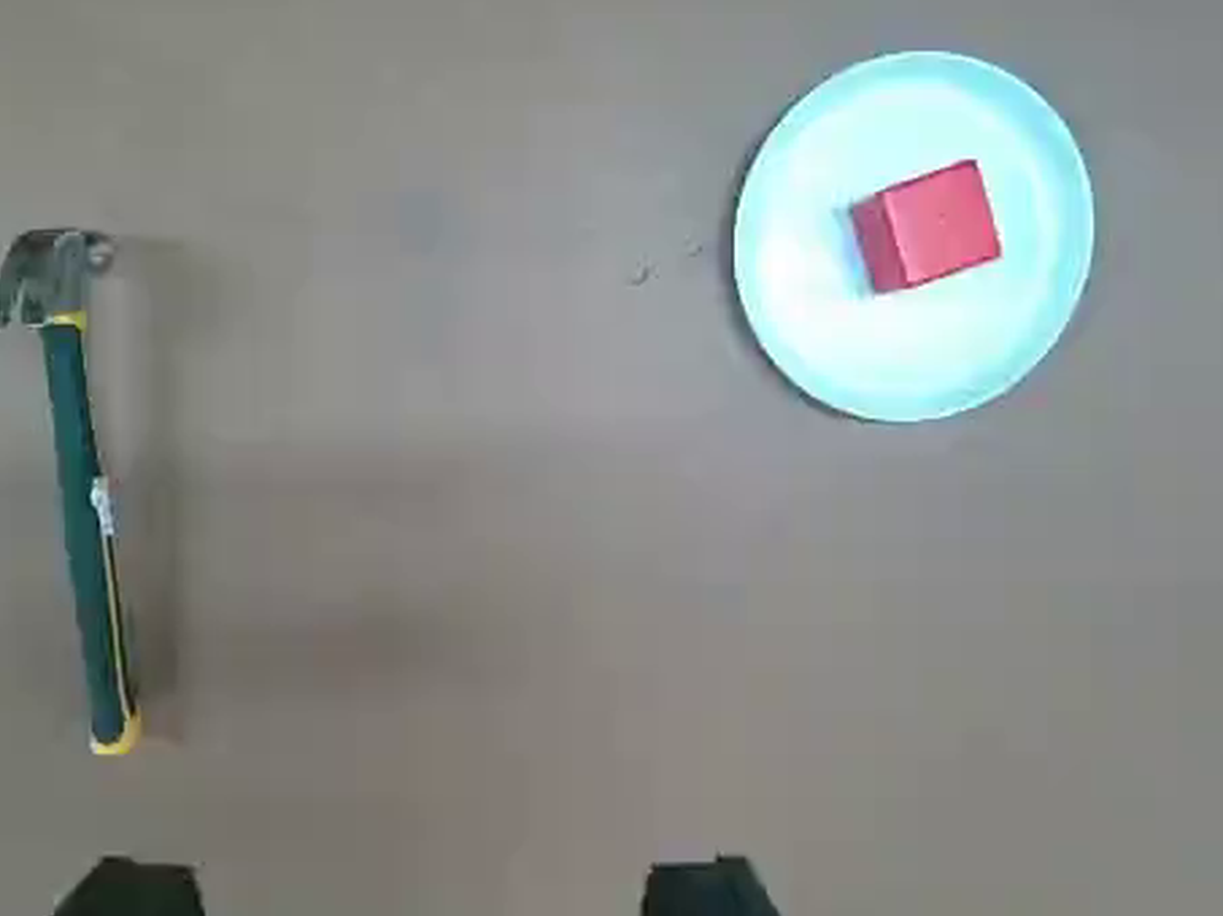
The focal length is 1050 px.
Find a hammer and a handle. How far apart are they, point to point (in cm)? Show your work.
Hammer: at (49, 266), depth ≈ 48.9 cm
Handle: at (87, 503), depth ≈ 53.4 cm
Difference in the image plane ≈ 11.0 cm
Depth difference = 53.4 - 48.9 = 4.5 cm
Total distance = sqrt(difference in the image plane^2 + depth difference^2) = sqrt(11.0^2 + 4.5^2) = 11.9 cm
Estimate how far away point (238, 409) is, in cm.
57.2
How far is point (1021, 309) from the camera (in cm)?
55.1
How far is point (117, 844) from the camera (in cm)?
61.6
